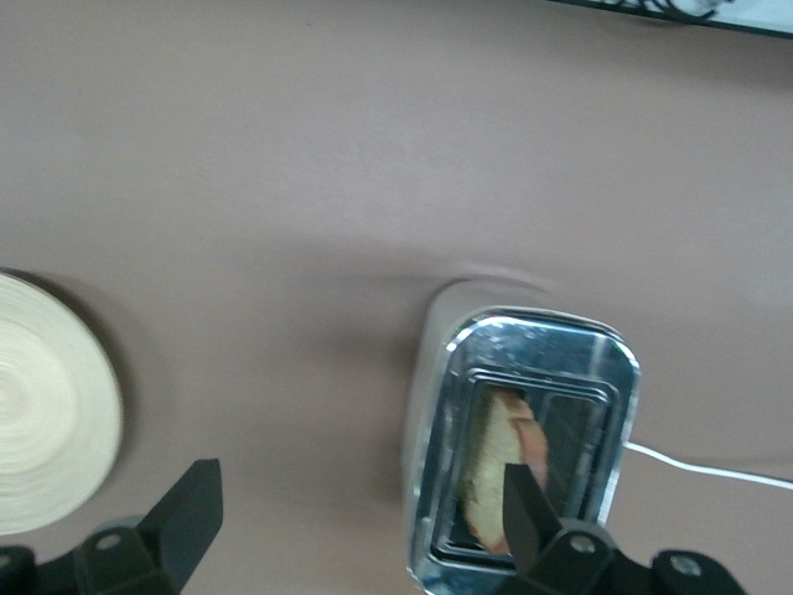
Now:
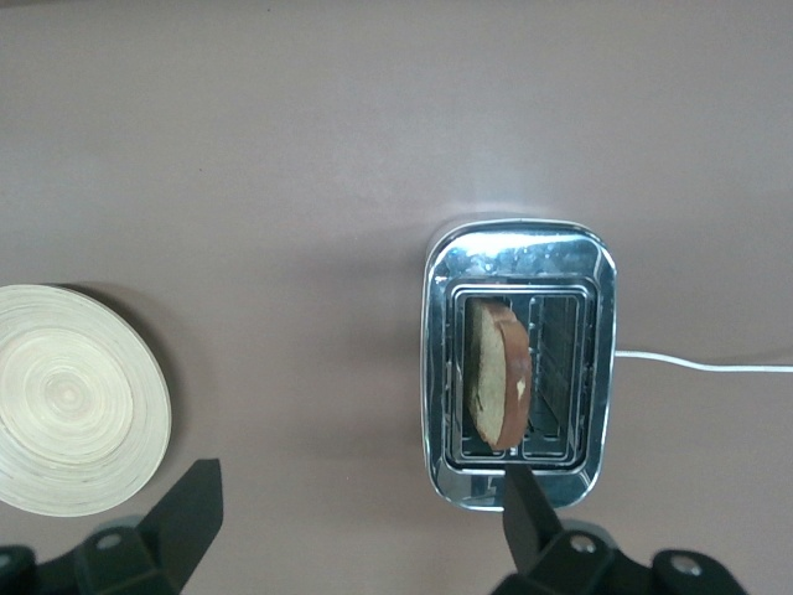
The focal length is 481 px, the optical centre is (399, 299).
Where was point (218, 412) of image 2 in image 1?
[173, 437]
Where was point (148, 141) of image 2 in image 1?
[147, 135]
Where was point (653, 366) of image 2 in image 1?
[634, 457]
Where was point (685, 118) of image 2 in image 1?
[707, 220]
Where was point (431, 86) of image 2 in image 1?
[465, 138]
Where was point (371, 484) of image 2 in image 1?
[326, 536]
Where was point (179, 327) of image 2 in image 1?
[145, 340]
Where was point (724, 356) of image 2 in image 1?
[702, 457]
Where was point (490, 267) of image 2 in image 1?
[512, 356]
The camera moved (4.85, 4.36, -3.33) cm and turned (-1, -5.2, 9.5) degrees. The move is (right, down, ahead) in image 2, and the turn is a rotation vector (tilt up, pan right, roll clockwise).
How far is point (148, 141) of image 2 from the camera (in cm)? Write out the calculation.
Match in image 1: (147, 135)
Lens distortion: small
With the camera's turn undone = (147, 135) rotated by (1, 5.2, -9.5) degrees = (176, 172)
Disparity in y = 172 - 141 = 31 px
Pixels from centre = 172 - 299 = -127 px
Depth = (focal length * move down - pixels from centre * move ahead) / disparity = (481 * 4.36 - (-127) * (-3.33)) / 31 = (2097.16 - 422.91) / 31 = 1674.25 / 31 = 54.0 cm
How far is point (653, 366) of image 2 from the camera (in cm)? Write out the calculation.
Match in image 1: (634, 457)
Lens distortion: small
With the camera's turn undone = (634, 457) rotated by (1, 5.2, -9.5) degrees = (713, 409)
Disparity in x = 713 - 653 = 60 px
Pixels from centre = 713 - 399 = 314 px
Depth = (focal length * move right - pixels from centre * move ahead) / disparity = (481 * 4.85 - 314 * (-3.33)) / 60 = (2332.85 - (-1045.62)) / 60 = 3378.47 / 60 = 56.3 cm
